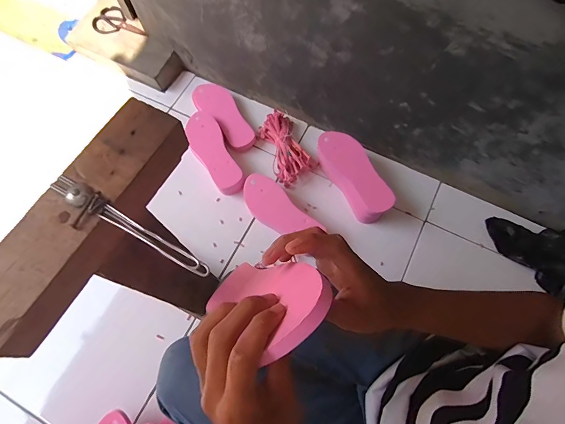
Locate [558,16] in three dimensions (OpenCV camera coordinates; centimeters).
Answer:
(38.1, -27.0, 44.4)

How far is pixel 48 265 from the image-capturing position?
0.25 meters

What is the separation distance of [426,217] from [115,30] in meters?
1.04

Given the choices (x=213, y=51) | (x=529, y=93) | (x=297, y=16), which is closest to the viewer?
(x=529, y=93)

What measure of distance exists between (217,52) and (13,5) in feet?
3.23

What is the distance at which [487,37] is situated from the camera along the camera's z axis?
0.52 m

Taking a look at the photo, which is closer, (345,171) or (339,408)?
(339,408)

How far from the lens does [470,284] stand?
799mm

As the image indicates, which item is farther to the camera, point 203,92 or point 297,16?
point 203,92

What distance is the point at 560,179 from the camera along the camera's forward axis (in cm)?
66.6

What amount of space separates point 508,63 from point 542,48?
0.05m

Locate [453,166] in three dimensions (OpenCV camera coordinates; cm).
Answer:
(41.7, -11.1, 79.1)

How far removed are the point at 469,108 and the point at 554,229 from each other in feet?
1.32

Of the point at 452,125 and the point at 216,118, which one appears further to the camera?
the point at 216,118

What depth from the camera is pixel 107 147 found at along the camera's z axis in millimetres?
279

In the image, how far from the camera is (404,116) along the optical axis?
74.1 cm

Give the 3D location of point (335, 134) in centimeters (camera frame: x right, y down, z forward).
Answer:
(13.2, -19.2, 81.5)

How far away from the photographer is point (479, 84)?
59.5cm

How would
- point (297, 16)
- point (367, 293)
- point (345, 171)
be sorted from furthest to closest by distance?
point (345, 171), point (297, 16), point (367, 293)

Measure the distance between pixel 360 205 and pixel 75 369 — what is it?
2.536 feet

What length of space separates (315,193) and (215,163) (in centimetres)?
26.9

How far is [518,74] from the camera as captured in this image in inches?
21.45

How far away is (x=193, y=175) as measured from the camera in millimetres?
892
